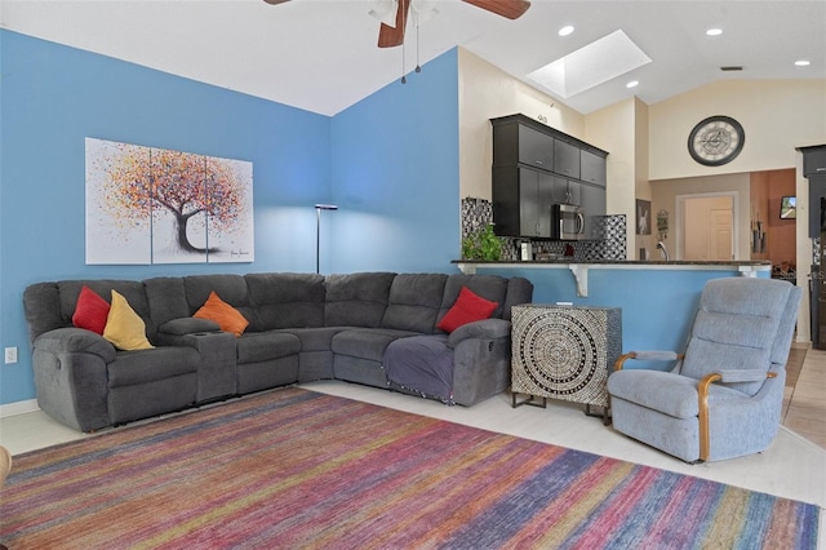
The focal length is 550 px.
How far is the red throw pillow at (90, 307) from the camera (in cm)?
394.5
